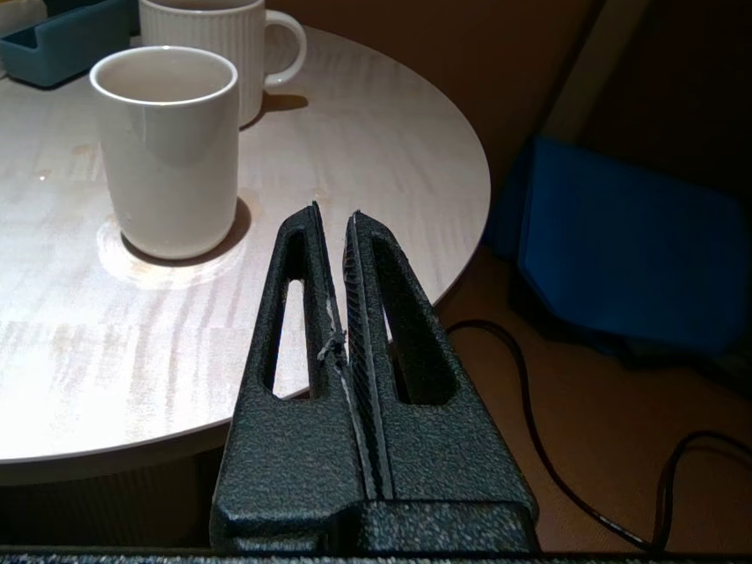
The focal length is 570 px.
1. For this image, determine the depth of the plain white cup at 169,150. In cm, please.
26.6
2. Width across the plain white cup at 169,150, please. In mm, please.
68
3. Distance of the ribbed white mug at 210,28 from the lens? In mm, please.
386
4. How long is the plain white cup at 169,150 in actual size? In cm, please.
11.5
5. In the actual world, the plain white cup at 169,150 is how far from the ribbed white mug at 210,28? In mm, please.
159
